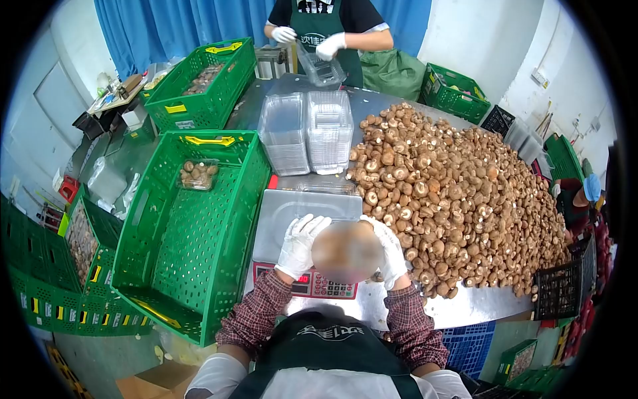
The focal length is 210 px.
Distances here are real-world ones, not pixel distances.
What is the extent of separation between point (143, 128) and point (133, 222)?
177.8cm

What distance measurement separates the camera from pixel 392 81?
1.373m

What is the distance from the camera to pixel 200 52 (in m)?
0.918

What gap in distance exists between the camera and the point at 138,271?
0.458 metres

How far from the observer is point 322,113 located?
2.036 ft

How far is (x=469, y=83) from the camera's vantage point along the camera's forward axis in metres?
1.340

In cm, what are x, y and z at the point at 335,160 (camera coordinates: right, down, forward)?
(7.9, -9.8, 64.6)

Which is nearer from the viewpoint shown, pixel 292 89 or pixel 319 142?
pixel 319 142

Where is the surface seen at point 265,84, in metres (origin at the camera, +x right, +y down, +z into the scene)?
(-0.248, -0.596, 1.007)

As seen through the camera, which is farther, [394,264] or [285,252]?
[285,252]

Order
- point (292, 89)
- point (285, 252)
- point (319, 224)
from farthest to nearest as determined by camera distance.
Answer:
point (292, 89)
point (319, 224)
point (285, 252)

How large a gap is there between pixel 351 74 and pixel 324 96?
1.400 feet

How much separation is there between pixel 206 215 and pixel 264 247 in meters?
0.286

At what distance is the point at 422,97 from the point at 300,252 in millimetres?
1712

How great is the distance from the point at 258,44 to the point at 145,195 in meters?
1.555

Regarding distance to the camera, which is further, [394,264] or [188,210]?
[188,210]

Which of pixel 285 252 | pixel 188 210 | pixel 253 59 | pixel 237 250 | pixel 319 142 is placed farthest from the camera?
pixel 253 59

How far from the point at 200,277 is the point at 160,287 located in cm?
18.0

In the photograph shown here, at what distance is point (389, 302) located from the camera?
14.62 inches

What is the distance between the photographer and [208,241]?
2.017 feet

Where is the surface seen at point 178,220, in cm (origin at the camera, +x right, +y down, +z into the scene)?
(-49.3, 10.7, 64.3)

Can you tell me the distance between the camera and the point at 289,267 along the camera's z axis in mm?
395

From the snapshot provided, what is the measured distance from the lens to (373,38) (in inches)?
24.17
